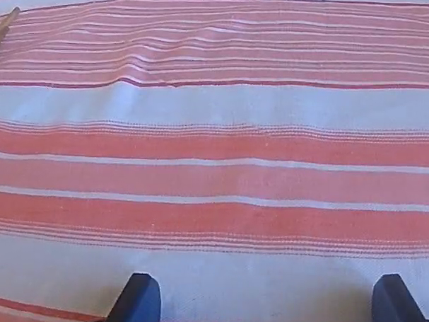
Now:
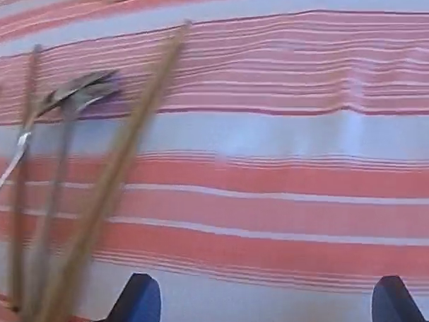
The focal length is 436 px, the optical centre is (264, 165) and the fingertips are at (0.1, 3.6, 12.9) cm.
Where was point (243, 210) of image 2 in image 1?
[11, 169]
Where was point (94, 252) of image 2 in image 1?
out of view
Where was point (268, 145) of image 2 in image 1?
[47, 113]
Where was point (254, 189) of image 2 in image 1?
[25, 151]
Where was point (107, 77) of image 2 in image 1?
out of view
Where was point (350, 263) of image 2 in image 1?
[93, 217]
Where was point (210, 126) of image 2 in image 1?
[6, 98]
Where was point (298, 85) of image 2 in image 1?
[90, 61]
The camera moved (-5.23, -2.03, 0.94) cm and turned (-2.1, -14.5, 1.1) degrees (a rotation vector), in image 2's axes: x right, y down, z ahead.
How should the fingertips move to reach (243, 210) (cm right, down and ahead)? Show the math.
Match in image 1: (11, 169)
Lens distortion: too large to triangulate
Depth ≈ 16.9 cm
Right of the camera = (x − centre x) × depth / focal length = (243 − 264) × 16.9 / 436 = -0.8 cm
Down from the camera = (y − centre y) × depth / focal length = (210 − 165) × 16.9 / 436 = 1.7 cm
Offset = (right, down, depth) − fingertips = (-0.8, 1.7, 16.9) − (0.1, 3.6, 12.9) = (-0.9, -1.9, 4.0) cm
Is that point where the fingertips would close? no
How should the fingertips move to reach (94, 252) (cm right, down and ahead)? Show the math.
Match in image 1: out of view, so can't triangulate
Depth ≈ 17.0 cm
Right of the camera ≈ -7.1 cm
Down from the camera ≈ 3.6 cm
Offset = (right, down, depth) − fingertips = (-7.1, 3.6, 17.0) − (0.1, 3.6, 12.9) = (-7.2, 0.0, 4.1) cm
Is that point where the fingertips would close? no
